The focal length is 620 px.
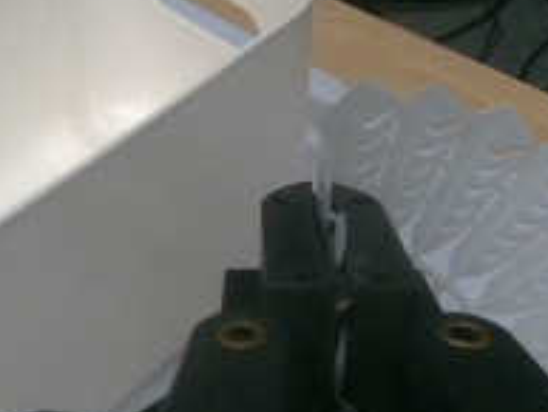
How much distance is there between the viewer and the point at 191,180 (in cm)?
20.3

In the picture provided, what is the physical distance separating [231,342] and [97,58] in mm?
313

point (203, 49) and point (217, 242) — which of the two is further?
point (203, 49)

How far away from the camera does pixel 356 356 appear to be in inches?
3.16

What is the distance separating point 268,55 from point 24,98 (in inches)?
7.96

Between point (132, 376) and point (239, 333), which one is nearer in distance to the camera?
point (239, 333)

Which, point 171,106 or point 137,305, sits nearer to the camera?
point 171,106

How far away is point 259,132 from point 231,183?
2.1cm

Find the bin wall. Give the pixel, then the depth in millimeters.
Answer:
(194, 149), 194 millimeters

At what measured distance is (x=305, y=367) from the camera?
81mm

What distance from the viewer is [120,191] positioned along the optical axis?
0.583 feet

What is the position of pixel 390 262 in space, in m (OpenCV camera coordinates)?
(0.016, 0.008, 0.085)

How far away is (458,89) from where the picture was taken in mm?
423

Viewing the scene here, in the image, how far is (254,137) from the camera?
0.218 meters

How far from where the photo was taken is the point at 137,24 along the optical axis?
1.073ft

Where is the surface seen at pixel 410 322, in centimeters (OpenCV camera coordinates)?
(1.7, 1.5, 7.9)

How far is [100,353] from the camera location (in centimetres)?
22.3
